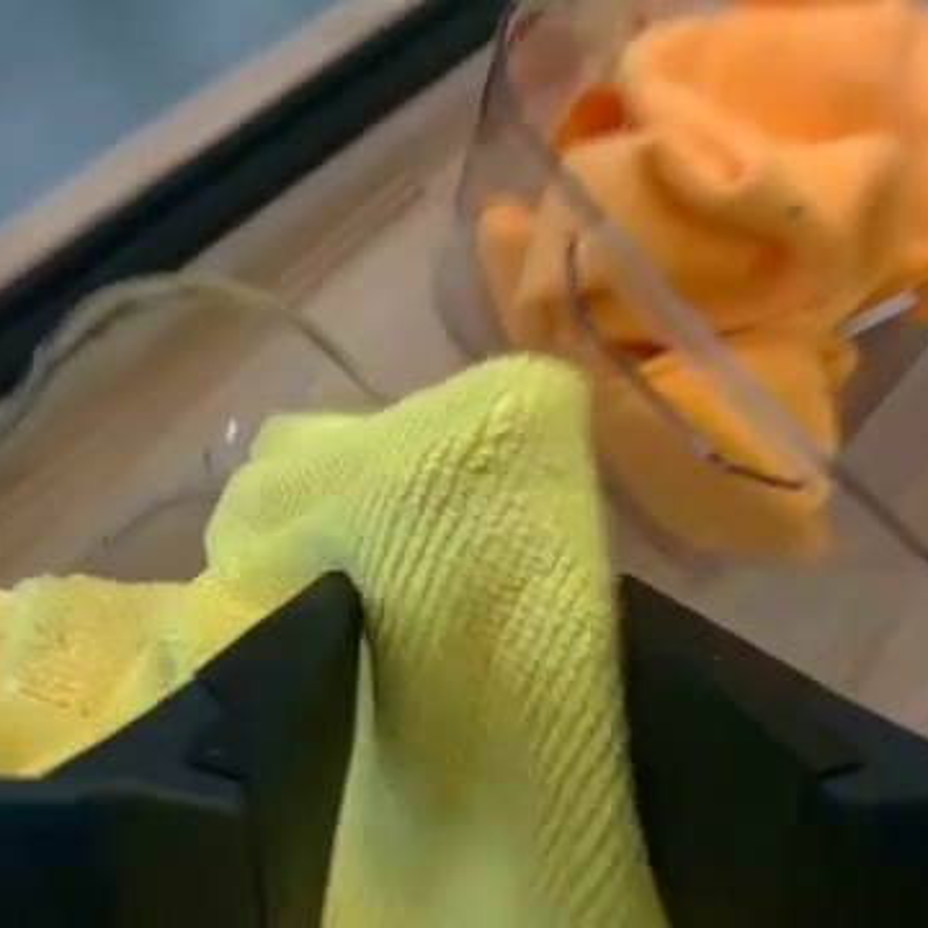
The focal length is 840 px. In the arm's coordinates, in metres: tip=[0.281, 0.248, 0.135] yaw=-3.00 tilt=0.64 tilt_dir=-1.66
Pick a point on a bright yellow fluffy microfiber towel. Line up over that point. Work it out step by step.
Bright yellow fluffy microfiber towel: pixel (431, 498)
Spot straight below the gripper: (487, 617)
Offset right in the picture ≈ -0.010 m
Offset up in the picture ≈ 0.012 m
Picture right, in the arm's axes = (cos(yaw), sin(yaw)) = (cos(-3.00), sin(-3.00)) = (-0.990, -0.141)
Picture up, in the arm's axes = (-sin(yaw), cos(yaw)) = (0.141, -0.990)
Move = offset right × picture right + offset up × picture up = -0.010 × (-0.990, -0.141) + 0.012 × (0.141, -0.990) = (0.012, -0.010) m
Goal = tip + move = (0.281, 0.248) + (0.012, -0.010) = (0.293, 0.238) m
Length of the move = √(0.012² + (-0.010)²) = 0.016 m
Lined up before moving (within 0.02 m)? 0.016 < 0.02, so yes
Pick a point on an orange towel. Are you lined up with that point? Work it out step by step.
Orange towel: pixel (831, 163)
Spot straight below the gripper: (487, 617)
Offset right in the picture ≈ 0.106 m
Offset up in the picture ≈ 0.119 m
Picture right, in the arm's axes = (cos(yaw), sin(yaw)) = (cos(-3.00), sin(-3.00)) = (-0.990, -0.141)
Picture up, in the arm's axes = (-sin(yaw), cos(yaw)) = (0.141, -0.990)
Move = offset right × picture right + offset up × picture up = 0.106 × (-0.990, -0.141) + 0.119 × (0.141, -0.990) = (-0.088, -0.133) m
Goal = tip + move = (0.281, 0.248) + (-0.088, -0.133) = (0.193, 0.115) m
Length of the move = √((-0.088)² + (-0.133)²) = 0.159 m
Lined up (within 0.02 m)? 0.159 ≥ 0.02, so no
